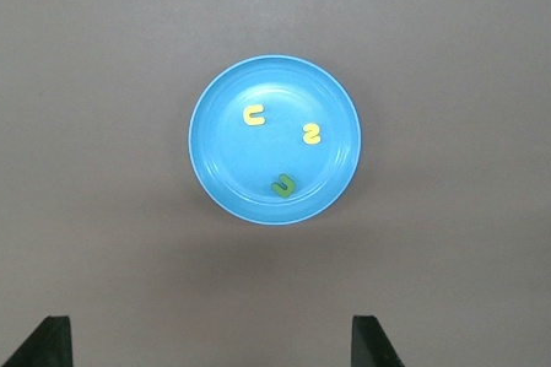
The lateral offset of the blue plate at (276, 140) from the gripper fingertips is five centimetres to the right.
The fingertips would come level with the blue plate at (276, 140) after a forward move of forty-one centimetres.
In the eye-in-hand camera, the up/down gap between the gripper's aim and the blue plate at (276, 140) is three centimetres up.
